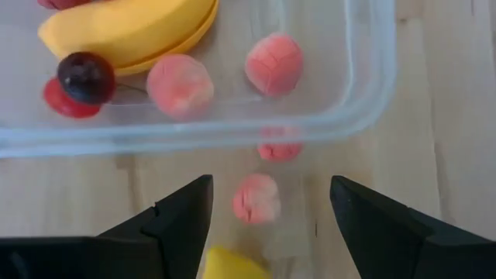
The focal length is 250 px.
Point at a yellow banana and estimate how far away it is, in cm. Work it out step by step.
Position in the image: (132, 31)
Edge pixels: (41, 38), (201, 38)
Span in pixels = 201 - 41 = 160 px
True span ~ 7.2 cm
Depth = focal length * true span / span in pixels = 250 * 7.2 / 160 = 11.2 cm
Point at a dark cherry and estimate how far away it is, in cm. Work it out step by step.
Position in the image: (85, 76)
Edge pixels: (86, 52), (86, 103)
Span in pixels = 103 - 52 = 51 px
True span ~ 2.3 cm
Depth = focal length * true span / span in pixels = 250 * 2.3 / 51 = 11.3 cm
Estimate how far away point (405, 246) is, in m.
0.062
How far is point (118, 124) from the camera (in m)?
0.137
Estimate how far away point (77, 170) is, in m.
0.135
